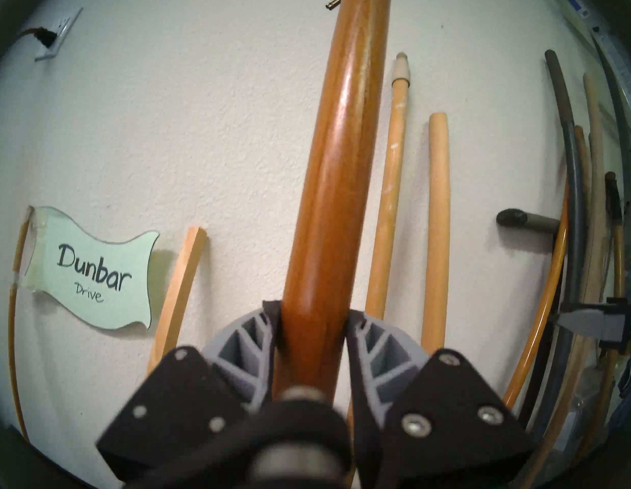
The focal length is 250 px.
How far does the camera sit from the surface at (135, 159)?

~316 millimetres.

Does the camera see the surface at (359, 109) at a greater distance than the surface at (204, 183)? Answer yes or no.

No.

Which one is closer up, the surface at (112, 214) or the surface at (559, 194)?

The surface at (112, 214).

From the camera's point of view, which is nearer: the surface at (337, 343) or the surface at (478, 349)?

The surface at (337, 343).

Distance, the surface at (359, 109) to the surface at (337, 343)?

~110 millimetres.

